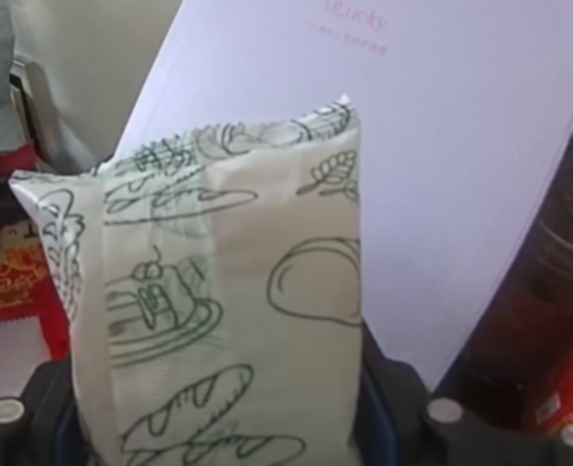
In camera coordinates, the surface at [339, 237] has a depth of 9.2 cm.
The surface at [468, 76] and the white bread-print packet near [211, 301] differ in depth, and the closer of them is the white bread-print packet near [211, 301].
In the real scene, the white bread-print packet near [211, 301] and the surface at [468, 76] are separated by 15.8 cm, point to point.
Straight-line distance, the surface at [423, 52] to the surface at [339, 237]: 13.8 cm.
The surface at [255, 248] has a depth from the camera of 8.7 cm.
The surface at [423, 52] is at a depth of 19.3 cm.
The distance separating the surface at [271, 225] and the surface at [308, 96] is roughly 14.4 cm.
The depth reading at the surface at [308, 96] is 21.8 cm.
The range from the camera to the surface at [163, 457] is 7.3 cm.
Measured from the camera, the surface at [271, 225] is 8.9 cm away.
